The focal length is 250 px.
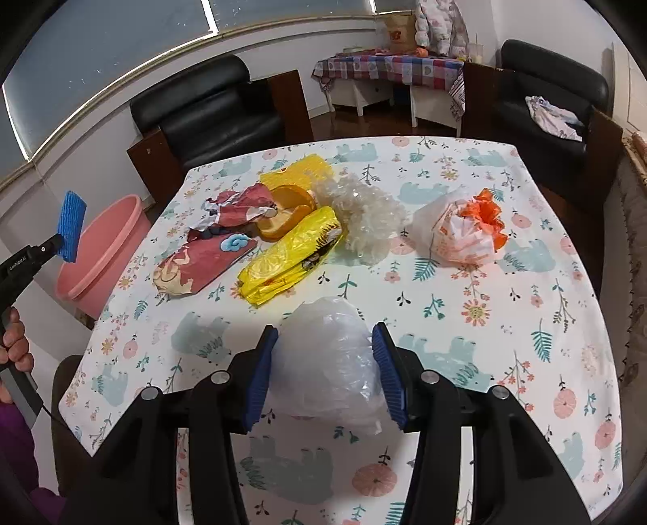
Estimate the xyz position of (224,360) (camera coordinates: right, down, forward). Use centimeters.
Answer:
(-7.1, 6.6, 15.7)

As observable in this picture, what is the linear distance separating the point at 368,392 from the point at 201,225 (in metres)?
0.18

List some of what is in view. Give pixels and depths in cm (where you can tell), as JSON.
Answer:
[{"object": "yellow sponge", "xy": [299, 172], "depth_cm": 27.3}, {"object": "floral tablecloth", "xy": [526, 323], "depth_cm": 12.6}, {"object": "clear plastic wad", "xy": [364, 210]}, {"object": "yellow plastic bag", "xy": [289, 255], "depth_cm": 18.1}, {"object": "clear crumpled plastic bag", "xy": [332, 360]}, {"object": "white-and-orange bag", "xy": [465, 234], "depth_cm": 14.6}]

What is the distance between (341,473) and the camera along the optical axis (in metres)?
0.10

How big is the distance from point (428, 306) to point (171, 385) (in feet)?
0.65

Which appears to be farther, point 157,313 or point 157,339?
point 157,313

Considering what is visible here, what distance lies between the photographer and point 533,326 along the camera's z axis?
123 mm

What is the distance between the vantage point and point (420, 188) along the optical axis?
0.769 ft

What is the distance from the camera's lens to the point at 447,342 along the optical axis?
0.446ft

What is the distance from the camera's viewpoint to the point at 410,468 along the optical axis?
0.09 m

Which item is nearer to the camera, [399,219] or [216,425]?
[216,425]

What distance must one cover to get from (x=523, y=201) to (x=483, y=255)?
12.8 centimetres

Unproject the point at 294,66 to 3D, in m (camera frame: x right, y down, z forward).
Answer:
(-0.244, -1.626, 1.527)

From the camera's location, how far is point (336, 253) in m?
0.20

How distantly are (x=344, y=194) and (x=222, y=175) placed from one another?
0.24 metres

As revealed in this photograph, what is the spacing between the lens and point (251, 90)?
108.9 centimetres

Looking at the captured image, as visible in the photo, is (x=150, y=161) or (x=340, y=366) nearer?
(x=340, y=366)

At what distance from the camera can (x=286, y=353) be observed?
0.356 feet
